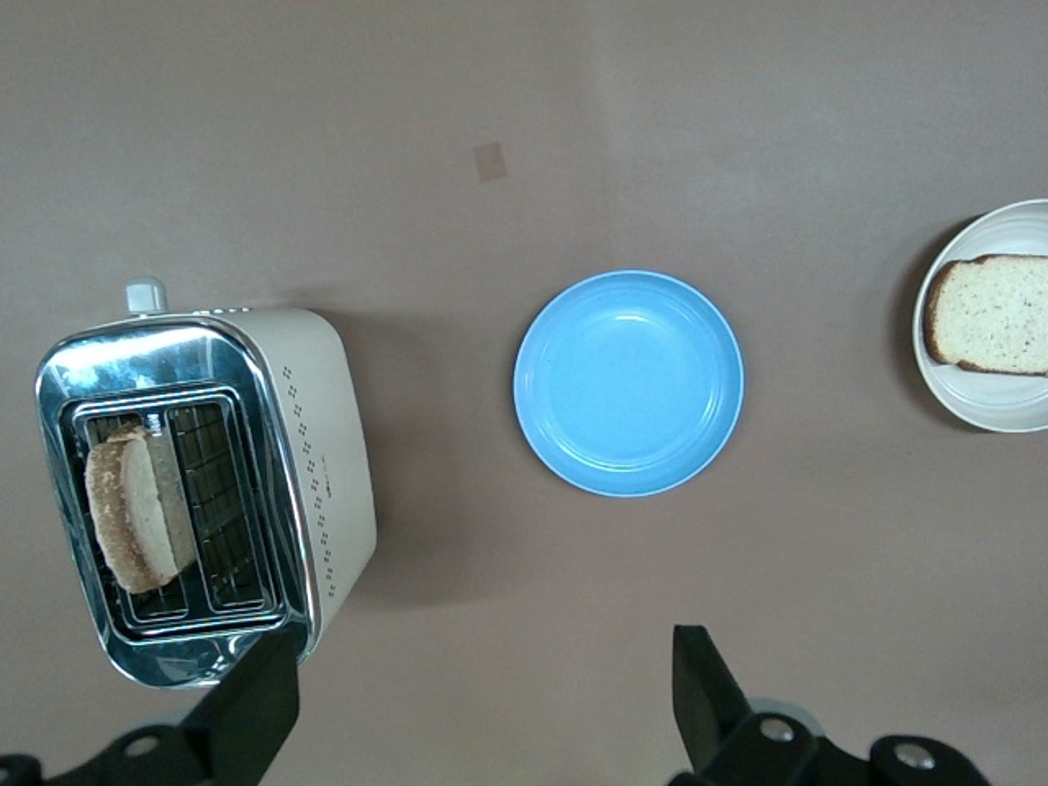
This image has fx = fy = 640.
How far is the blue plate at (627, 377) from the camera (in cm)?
55.9
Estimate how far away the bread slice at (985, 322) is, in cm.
55.7
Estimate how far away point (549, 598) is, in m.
0.609
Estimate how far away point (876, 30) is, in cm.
52.4
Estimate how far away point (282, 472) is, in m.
0.403
